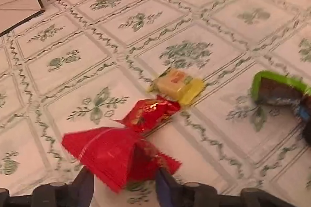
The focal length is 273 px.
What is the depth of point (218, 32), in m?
0.27
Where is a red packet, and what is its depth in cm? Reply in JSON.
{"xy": [117, 156], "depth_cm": 14.3}
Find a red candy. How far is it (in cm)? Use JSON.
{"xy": [150, 113], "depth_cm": 19.7}
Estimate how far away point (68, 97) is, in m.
0.26
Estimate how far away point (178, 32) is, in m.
0.28
